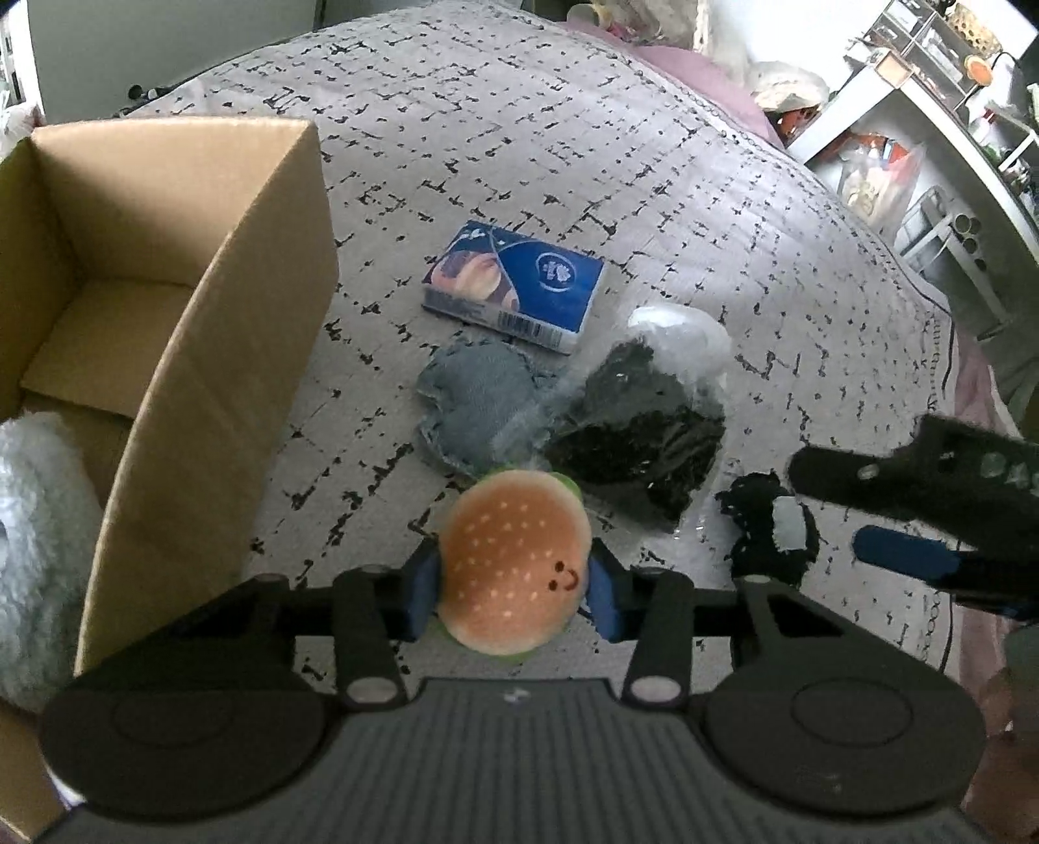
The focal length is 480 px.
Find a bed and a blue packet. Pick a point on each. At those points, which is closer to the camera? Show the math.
Bed: pixel (585, 130), depth ≈ 33.0 cm
Blue packet: pixel (520, 293), depth ≈ 19.7 cm
Comparison: 19.7 < 33.0
Closer to the camera: blue packet
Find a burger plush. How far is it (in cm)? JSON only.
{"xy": [517, 572], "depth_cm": 12.2}
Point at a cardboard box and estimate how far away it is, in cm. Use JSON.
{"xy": [215, 364], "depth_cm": 9.6}
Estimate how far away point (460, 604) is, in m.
0.12
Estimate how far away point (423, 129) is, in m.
0.27
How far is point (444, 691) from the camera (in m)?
0.06
